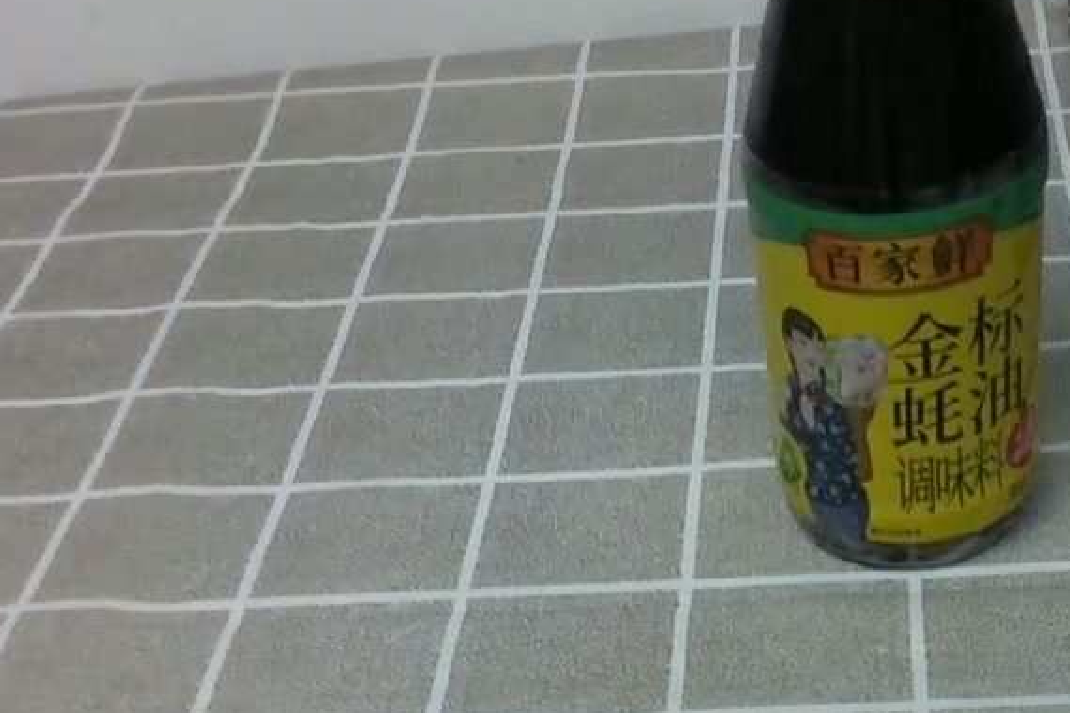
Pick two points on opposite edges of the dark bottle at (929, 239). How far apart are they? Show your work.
Actual span ≈ 5.5 cm
Edge pixels: (755, 239), (1042, 239)
Span in pixels = 1042 - 755 = 287 px
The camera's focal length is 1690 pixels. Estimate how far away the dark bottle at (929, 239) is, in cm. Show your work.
Depth = focal length * actual span / span in pixels = 1690 * 5.5 / 287 = 32.4 cm
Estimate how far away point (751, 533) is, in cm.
37.9
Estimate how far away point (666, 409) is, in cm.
41.8
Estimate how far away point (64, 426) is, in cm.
43.4
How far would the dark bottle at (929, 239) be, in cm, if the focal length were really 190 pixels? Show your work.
Depth = focal length * actual span / span in pixels = 190 * 5.5 / 287 = 3.6 cm
